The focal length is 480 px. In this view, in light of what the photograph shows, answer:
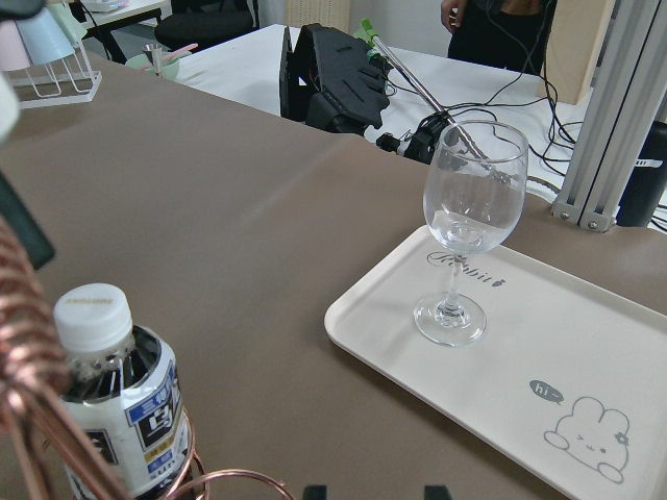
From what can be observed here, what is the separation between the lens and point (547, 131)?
99.0 centimetres

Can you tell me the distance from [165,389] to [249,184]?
47.2 centimetres

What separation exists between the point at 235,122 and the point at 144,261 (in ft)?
1.183

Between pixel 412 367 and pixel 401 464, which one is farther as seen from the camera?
pixel 412 367

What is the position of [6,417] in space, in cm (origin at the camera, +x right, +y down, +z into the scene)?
(-5.8, 3.0, 8.4)

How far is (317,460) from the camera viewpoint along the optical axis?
1.227 ft

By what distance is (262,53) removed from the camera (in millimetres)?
1392

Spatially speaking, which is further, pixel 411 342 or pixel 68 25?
pixel 68 25

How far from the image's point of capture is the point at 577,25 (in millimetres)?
991

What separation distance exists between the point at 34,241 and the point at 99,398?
13.4 centimetres

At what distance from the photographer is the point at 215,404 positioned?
0.415m

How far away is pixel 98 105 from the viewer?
2.974 ft

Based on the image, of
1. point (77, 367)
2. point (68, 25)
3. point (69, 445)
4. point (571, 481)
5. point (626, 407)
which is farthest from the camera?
point (68, 25)

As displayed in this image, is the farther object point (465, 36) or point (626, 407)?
point (465, 36)

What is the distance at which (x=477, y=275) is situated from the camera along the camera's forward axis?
0.524 metres

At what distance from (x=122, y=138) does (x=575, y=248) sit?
70.2 centimetres

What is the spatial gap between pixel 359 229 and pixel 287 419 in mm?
262

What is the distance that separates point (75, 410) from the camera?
214 mm

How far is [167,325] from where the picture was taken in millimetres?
485

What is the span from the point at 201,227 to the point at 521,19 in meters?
1.171

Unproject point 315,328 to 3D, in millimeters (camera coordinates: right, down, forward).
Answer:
(-19, 79, 475)

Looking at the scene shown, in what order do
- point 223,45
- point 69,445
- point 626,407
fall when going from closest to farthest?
point 69,445
point 626,407
point 223,45

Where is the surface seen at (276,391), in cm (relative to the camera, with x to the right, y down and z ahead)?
(-5.1, 12.5, 42.3)
